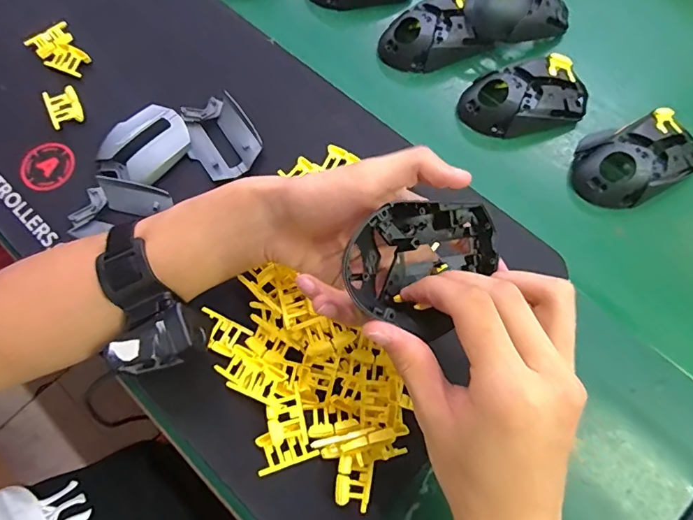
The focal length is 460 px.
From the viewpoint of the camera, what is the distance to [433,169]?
0.835 feet

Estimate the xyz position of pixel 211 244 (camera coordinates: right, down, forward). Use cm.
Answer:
(-8.8, -1.0, 29.3)

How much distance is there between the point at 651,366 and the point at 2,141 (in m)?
0.591

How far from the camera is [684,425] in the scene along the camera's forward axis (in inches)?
13.71

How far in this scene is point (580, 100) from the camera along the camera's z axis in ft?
1.445

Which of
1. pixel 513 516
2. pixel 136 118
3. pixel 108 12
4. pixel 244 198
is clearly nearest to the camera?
pixel 513 516

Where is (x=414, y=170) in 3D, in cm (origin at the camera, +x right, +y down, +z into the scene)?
(3.7, -5.0, 25.5)

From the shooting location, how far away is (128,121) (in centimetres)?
39.5

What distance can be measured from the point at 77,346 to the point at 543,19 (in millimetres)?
496

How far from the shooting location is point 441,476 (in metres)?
0.238

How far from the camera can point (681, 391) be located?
1.187 ft

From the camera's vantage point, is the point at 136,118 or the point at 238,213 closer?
the point at 238,213

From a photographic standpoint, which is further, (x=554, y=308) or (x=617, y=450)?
(x=617, y=450)

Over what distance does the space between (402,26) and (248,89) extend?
166 millimetres

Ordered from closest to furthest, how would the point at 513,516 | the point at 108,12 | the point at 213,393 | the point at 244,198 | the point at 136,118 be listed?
the point at 513,516 < the point at 244,198 < the point at 213,393 < the point at 136,118 < the point at 108,12

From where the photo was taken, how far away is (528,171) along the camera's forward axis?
429 mm

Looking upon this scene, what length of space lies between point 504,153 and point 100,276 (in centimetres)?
35.6

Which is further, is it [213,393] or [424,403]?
[213,393]

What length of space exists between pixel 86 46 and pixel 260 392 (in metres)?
0.382

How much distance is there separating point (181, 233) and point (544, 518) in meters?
0.259

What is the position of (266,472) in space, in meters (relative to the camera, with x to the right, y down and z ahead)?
(-0.057, 0.150, 0.319)

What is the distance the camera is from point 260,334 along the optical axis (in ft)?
1.137

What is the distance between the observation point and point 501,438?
0.207 m
